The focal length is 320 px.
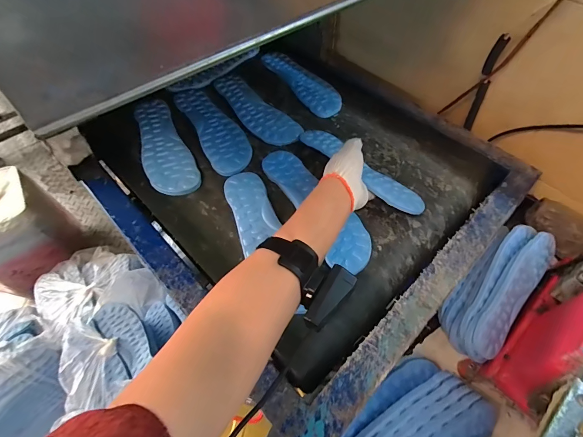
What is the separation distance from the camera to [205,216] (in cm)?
51.1

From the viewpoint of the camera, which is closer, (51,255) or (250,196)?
(250,196)

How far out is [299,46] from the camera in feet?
2.462

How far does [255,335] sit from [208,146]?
0.406 metres

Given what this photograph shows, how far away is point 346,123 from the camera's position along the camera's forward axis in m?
0.638

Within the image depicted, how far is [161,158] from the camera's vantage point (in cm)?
57.4

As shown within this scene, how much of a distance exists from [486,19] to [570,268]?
412mm

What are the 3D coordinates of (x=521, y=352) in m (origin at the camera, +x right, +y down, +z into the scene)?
(0.296, 0.172, 0.391)

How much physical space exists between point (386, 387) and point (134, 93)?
1.433 ft

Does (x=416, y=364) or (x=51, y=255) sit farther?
(x=51, y=255)

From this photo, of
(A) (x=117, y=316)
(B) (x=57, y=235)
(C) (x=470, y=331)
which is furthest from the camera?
(B) (x=57, y=235)

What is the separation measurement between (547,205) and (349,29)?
524 mm

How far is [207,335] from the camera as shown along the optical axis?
259mm

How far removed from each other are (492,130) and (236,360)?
1.959 ft

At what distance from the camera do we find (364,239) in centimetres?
46.9

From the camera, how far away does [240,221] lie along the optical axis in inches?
19.39

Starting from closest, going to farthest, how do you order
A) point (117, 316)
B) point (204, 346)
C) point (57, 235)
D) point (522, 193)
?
point (204, 346) < point (522, 193) < point (117, 316) < point (57, 235)

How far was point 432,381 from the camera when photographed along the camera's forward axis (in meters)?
0.404

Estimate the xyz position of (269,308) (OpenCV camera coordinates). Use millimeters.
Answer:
(-19, 84, 295)

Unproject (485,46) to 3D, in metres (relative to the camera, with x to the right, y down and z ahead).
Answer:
(0.324, -0.287, 0.511)

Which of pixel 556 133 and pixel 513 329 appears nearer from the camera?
pixel 513 329

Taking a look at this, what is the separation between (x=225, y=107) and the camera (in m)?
0.662

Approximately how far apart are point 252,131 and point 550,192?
1.852ft
